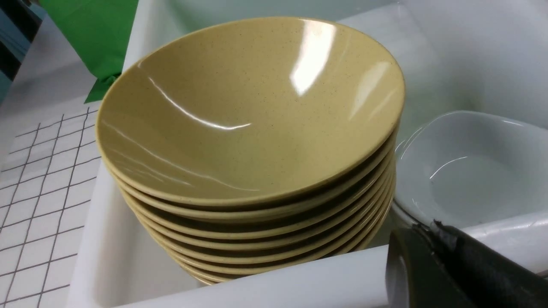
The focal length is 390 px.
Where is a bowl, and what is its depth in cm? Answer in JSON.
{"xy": [240, 116], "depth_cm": 35.3}
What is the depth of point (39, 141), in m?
0.601
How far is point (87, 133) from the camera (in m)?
0.581
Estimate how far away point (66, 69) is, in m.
0.722
